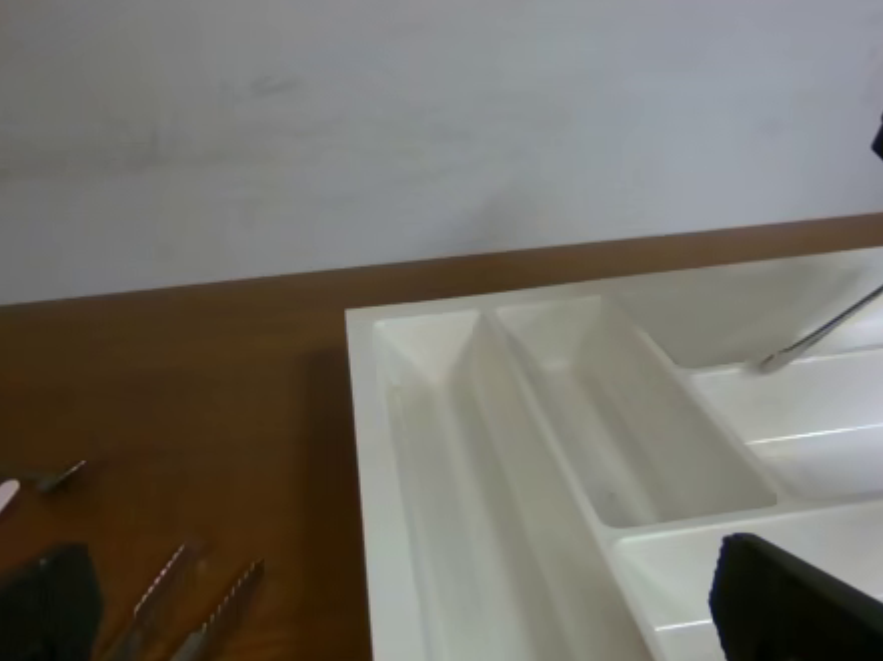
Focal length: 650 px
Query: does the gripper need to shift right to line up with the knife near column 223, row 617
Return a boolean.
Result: False
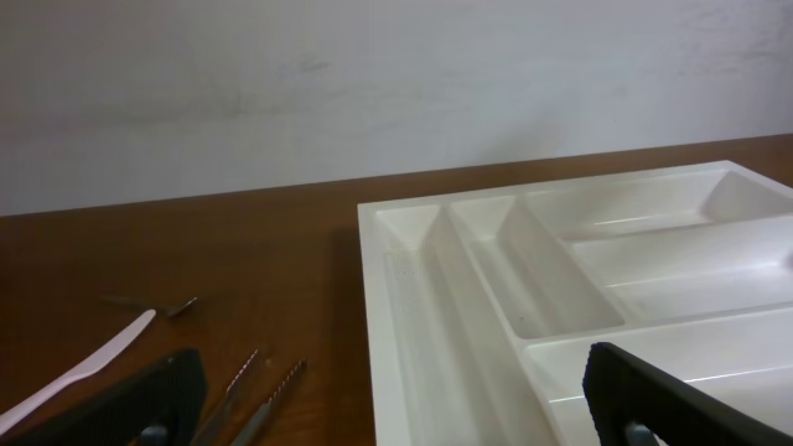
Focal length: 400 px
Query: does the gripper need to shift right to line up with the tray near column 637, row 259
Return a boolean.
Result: True
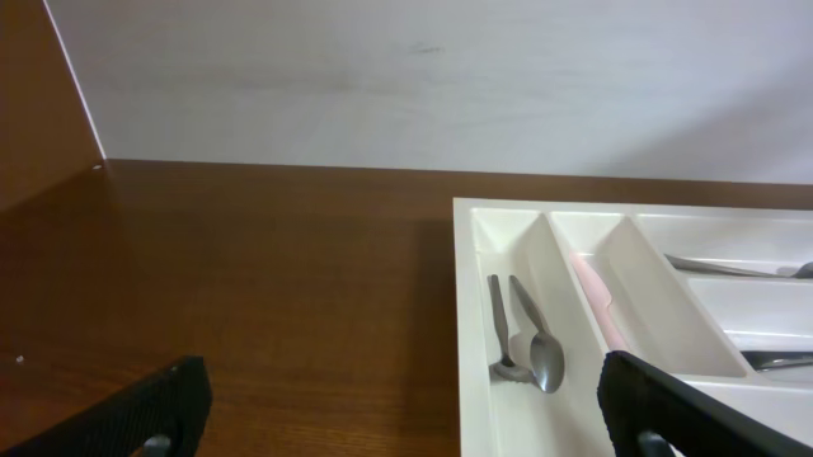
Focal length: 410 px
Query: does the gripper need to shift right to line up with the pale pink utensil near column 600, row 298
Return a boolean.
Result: True
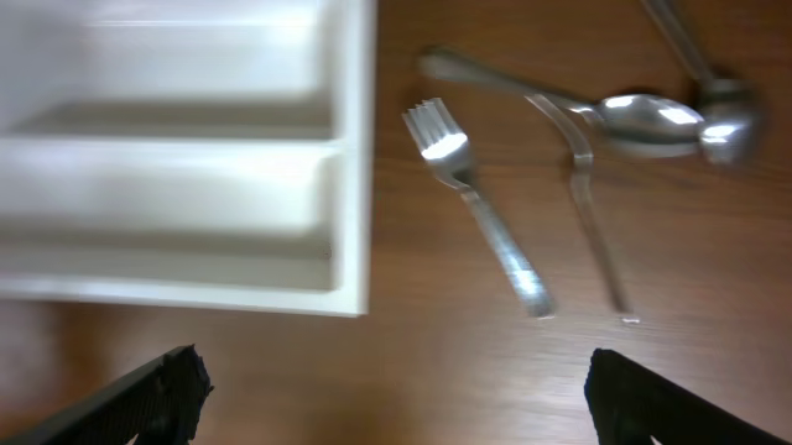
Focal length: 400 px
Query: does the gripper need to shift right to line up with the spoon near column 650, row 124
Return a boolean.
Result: True
